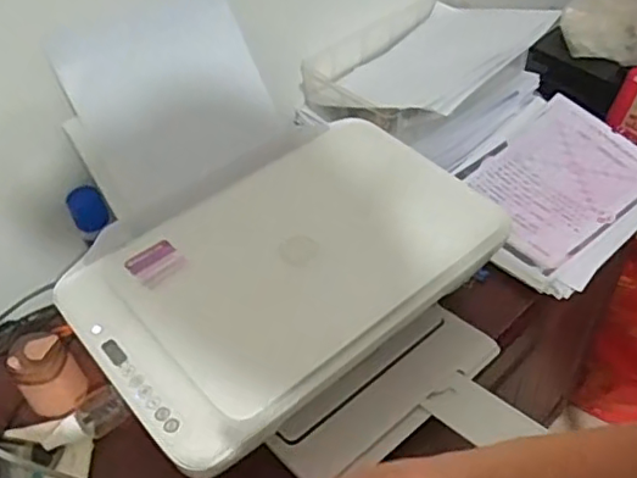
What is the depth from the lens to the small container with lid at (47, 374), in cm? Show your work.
Edges: (29, 334), (65, 415)
Physical size across the line of sight ~ 9.5 cm
Size in pixels = sqrt((65 - 29)**2 + (415 - 334)**2) = 89 px
Focal length ~ 680 px
Distance from the camera = focal length * physical size / size in pixels = 680 * 9.5 / 89 = 72.6 cm
